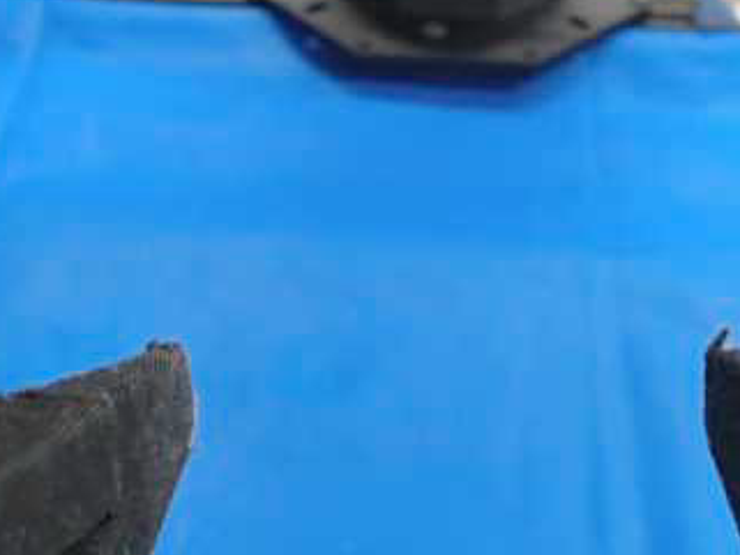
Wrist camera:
(1) Give me the depth of pixel (77, 155).
[A] 0.418 m
[B] 0.659 m
[C] 1.039 m
[D] 1.637 m
Solution: B
(2) What depth would a depth sensor at the camera report for pixel (169, 272)?
[A] 0.598 m
[B] 0.291 m
Solution: A
(3) Between pixel (439, 19) and pixel (187, 519), which is further from where the shot was taken?
[A] pixel (187, 519)
[B] pixel (439, 19)
Solution: B
(4) Would you say pixel (233, 40) sits under 1 m away from the camera?
[A] No
[B] Yes
Solution: B
(5) Does the gap between the lens and pixel (399, 461) exceed 0.3 m?
[A] No
[B] Yes
Solution: B
(6) Tell me the distance from the camera to pixel (420, 111).
[A] 0.692 m
[B] 0.187 m
[C] 0.360 m
Solution: A
(7) Please compute the straight-line distance between pixel (420, 111) and pixel (233, 40).
[A] 0.060 m
[B] 0.019 m
[C] 0.034 m
[D] 0.107 m
Solution: D
(8) I'd like to know the distance between pixel (77, 155) and pixel (169, 272).
[A] 0.181 m
[B] 0.350 m
[C] 0.094 m
Solution: C
